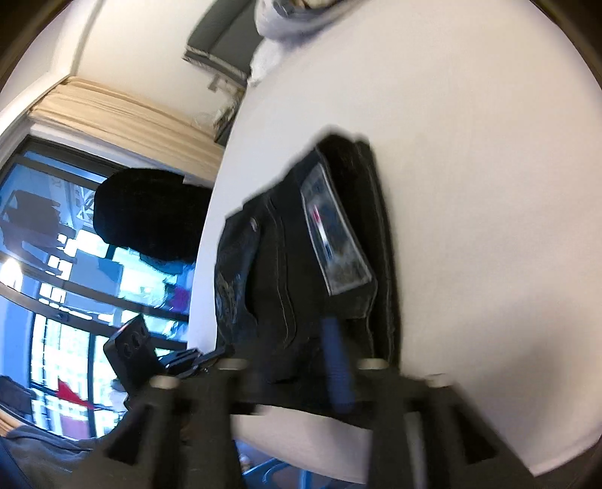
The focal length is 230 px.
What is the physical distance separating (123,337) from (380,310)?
0.253 metres

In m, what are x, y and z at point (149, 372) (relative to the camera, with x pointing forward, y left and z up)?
(0.202, 0.171, -0.126)

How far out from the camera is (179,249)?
44.48 inches

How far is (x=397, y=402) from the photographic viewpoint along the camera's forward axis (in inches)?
2.27

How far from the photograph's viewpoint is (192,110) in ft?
5.772

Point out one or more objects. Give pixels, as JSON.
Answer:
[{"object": "window", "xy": [49, 263]}]

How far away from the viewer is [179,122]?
1.631 metres

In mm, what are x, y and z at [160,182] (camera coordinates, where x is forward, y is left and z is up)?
(1106, 801, 451)

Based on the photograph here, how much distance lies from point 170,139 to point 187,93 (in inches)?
23.29

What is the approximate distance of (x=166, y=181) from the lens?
1146 mm

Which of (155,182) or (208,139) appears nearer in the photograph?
(155,182)

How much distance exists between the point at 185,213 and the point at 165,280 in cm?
156.3

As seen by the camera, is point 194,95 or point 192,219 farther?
point 194,95

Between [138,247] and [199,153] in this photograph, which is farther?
[199,153]

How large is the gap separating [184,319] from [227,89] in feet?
6.483

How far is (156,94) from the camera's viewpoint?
1.483 meters

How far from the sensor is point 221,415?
55 mm

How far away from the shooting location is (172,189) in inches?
44.96
